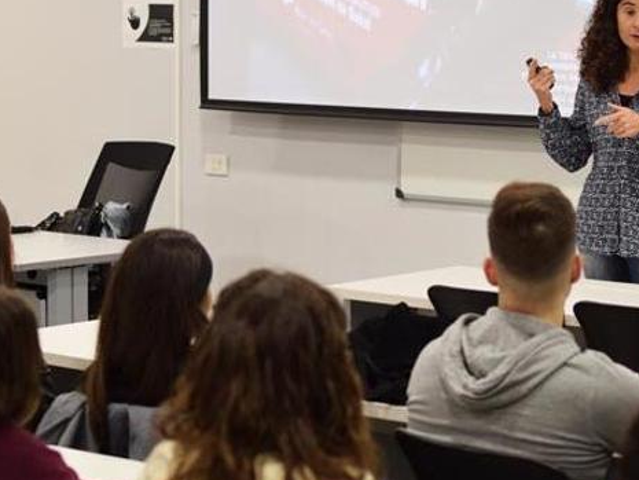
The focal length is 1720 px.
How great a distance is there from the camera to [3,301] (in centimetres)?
225

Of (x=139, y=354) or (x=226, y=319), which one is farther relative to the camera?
(x=139, y=354)

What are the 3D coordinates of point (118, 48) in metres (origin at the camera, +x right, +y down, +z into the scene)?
(-0.92, -0.88, 7.86)

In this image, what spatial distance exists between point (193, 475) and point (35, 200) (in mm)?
6364

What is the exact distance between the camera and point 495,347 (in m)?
2.87

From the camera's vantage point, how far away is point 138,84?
781cm

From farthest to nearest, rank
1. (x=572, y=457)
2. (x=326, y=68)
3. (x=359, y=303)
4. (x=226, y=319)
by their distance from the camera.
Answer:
(x=326, y=68) → (x=359, y=303) → (x=572, y=457) → (x=226, y=319)

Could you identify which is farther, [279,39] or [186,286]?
[279,39]

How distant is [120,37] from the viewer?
7843 mm

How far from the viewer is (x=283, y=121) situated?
7.39m

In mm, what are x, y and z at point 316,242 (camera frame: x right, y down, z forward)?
(-12, 12, 7335)

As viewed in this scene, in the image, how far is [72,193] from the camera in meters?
8.06

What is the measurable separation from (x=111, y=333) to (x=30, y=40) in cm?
540

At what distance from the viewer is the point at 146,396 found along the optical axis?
9.72 ft

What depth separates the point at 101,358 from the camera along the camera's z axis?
2.98m

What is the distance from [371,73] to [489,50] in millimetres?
572

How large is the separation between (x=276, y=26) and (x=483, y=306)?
10.7 feet

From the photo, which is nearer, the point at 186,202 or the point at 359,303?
the point at 359,303

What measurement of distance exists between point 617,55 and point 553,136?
300 mm

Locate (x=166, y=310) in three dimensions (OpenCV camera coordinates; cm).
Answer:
(-26, 12, 294)

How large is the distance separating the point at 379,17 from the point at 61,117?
1849mm

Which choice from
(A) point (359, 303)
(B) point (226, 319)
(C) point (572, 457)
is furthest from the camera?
(A) point (359, 303)

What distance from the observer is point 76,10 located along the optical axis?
7.97 metres
